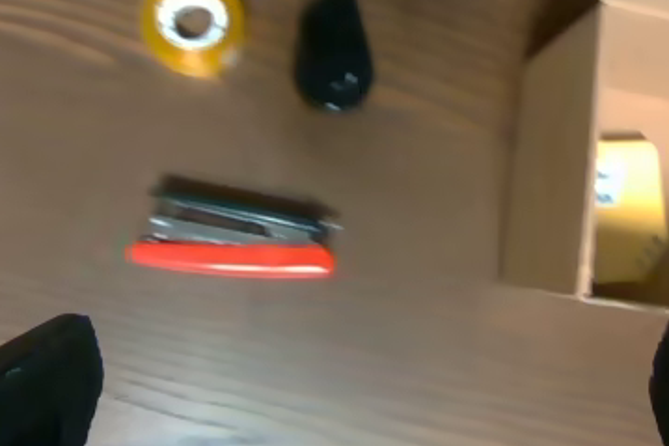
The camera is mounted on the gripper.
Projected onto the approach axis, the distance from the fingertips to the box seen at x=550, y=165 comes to 19.7 cm.
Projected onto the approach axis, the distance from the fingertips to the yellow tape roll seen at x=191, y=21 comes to 27.0 cm.
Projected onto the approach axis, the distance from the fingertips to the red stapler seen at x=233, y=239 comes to 18.9 cm.
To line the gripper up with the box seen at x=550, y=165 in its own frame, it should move 9.0 cm right and 7.4 cm down.
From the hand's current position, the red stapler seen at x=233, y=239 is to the left.
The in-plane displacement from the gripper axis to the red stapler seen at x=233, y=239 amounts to 7.2 cm left and 11.4 cm down.
